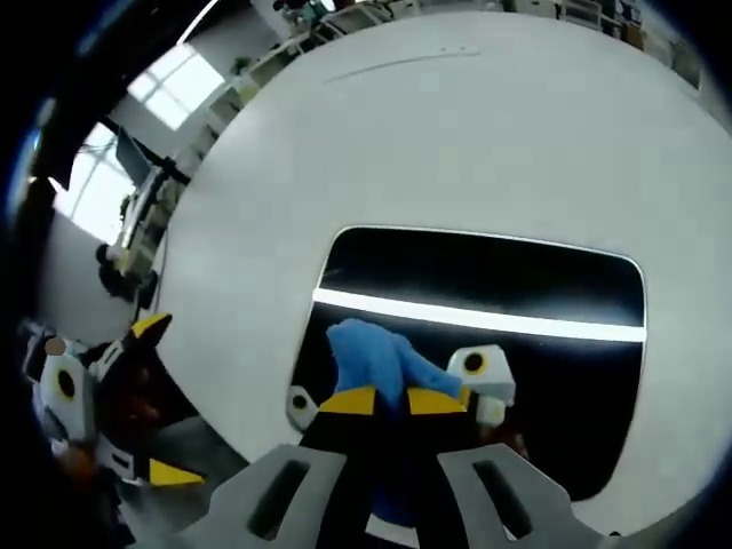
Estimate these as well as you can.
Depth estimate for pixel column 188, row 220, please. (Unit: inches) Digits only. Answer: 15.1
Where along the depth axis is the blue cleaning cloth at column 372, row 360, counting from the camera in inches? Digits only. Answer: 4.3
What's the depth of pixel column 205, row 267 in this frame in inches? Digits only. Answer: 10.9
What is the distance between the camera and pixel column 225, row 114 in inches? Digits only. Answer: 112.8
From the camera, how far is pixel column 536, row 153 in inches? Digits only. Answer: 5.9
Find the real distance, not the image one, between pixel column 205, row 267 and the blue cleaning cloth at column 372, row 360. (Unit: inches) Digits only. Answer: 11.8
